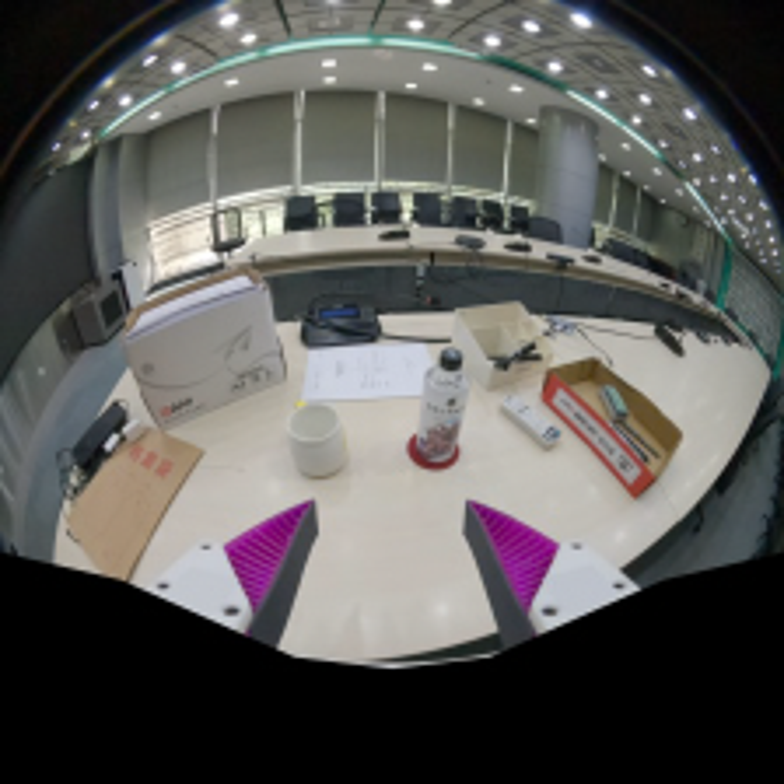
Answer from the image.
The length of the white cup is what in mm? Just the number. 116
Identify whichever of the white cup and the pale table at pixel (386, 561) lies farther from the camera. white cup
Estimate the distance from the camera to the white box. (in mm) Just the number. 489
